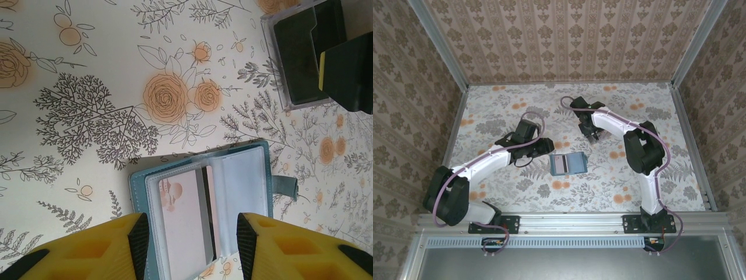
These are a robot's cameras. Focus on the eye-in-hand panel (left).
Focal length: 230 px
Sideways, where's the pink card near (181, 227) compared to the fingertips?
Left 0.3 inches.
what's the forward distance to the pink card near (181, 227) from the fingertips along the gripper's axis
Approximately 2.5 inches.
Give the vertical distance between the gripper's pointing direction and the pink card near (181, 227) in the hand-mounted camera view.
Down 2.8 inches.
